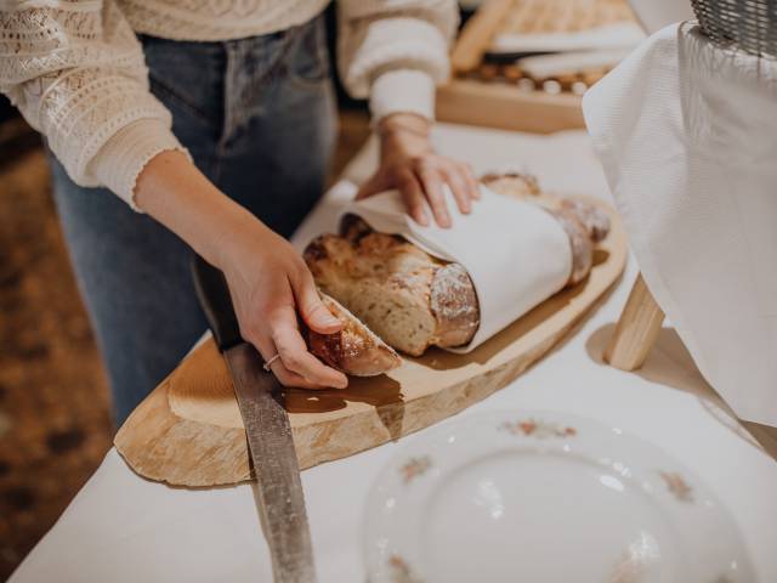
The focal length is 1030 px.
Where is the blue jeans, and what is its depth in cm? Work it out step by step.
Pixel: (237, 152)
Edges: (117, 422), (317, 17)
Span in pixels = √((317 - 117)² + (422 - 17)²) = 452 px
True span ≈ 53.0 cm
Distance = focal length × true span / span in pixels = 1030 × 53.0 / 452 = 120.8 cm
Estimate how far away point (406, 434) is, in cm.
94.9
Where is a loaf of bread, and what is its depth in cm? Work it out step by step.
Pixel: (430, 281)
Edges: (323, 290), (607, 227)
Span in pixels = √((607 - 323)² + (290 - 227)²) = 291 px
True span ≈ 28.1 cm
Distance = focal length × true span / span in pixels = 1030 × 28.1 / 291 = 99.5 cm
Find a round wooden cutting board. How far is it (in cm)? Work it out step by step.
Pixel: (358, 411)
Edges: (125, 458), (617, 279)
Span in pixels = √((617 - 125)² + (458 - 279)²) = 524 px
True span ≈ 47.5 cm
Distance = focal length × true span / span in pixels = 1030 × 47.5 / 524 = 93.4 cm
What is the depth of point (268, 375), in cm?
93.4
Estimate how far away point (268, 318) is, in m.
0.887
